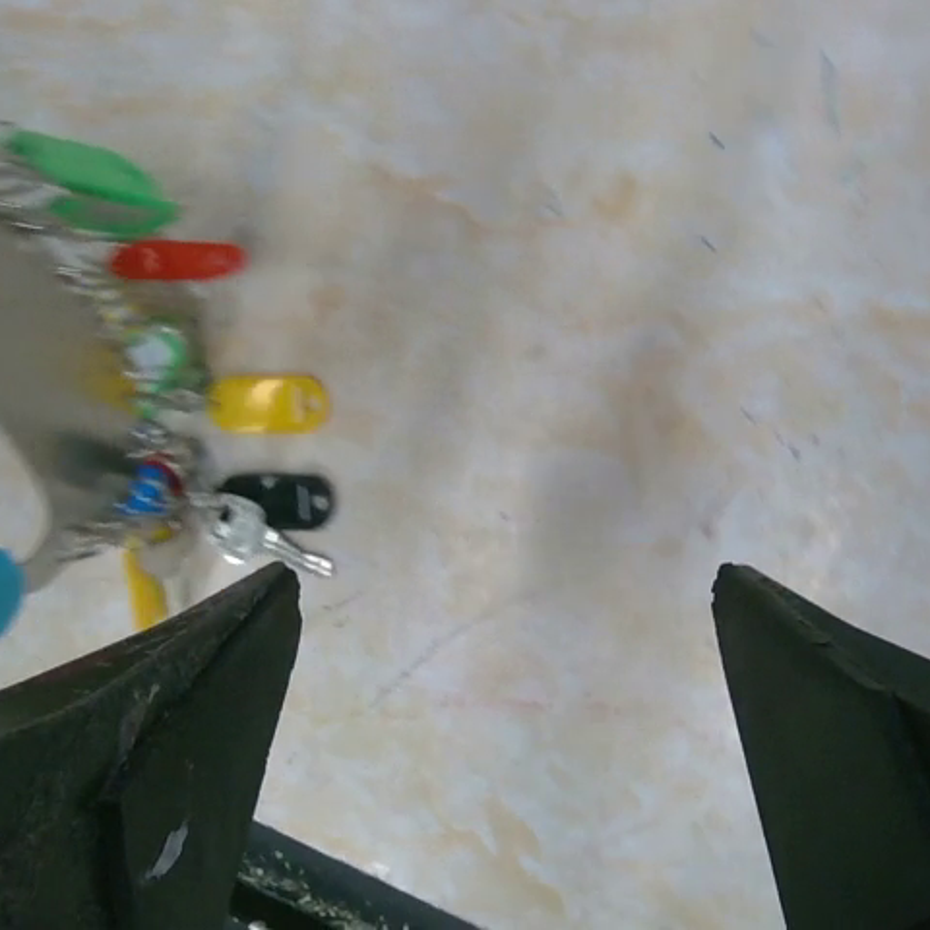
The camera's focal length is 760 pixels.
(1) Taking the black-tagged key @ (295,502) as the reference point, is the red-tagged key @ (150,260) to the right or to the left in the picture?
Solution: Left.
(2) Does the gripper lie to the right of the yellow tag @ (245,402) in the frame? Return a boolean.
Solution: True
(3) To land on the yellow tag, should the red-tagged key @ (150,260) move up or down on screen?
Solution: Down.
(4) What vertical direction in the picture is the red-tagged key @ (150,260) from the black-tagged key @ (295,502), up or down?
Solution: Up.
